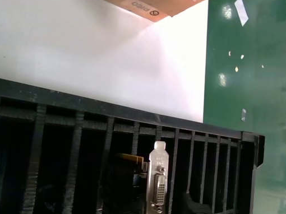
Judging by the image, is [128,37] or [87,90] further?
[128,37]

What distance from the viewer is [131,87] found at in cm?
43.8

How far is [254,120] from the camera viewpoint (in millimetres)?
2404

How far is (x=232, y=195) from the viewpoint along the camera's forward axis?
427 millimetres

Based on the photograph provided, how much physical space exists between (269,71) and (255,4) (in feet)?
2.67

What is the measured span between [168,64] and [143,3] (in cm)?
14.6

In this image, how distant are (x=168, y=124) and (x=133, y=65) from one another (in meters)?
0.20

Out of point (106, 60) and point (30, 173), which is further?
point (106, 60)

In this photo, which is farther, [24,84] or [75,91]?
[75,91]

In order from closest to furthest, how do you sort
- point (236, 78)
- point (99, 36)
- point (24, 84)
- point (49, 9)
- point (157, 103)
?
point (24, 84)
point (49, 9)
point (99, 36)
point (157, 103)
point (236, 78)

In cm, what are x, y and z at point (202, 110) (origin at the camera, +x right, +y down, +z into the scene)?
(15.5, 0.8, 57.1)

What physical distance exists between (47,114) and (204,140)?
0.26m

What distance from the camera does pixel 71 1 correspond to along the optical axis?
374 millimetres

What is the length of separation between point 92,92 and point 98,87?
0.56 inches

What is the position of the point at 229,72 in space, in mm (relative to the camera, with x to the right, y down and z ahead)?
(832, -325, 2094)

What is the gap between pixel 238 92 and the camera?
2.19 metres

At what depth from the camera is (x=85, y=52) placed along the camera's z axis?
384mm

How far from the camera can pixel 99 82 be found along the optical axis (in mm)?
397

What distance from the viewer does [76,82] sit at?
37.1cm

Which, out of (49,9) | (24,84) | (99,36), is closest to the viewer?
(24,84)

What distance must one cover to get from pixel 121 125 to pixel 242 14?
249.8 cm

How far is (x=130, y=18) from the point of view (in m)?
0.45

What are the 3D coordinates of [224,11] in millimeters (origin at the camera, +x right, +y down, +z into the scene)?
(769, -905, 2077)
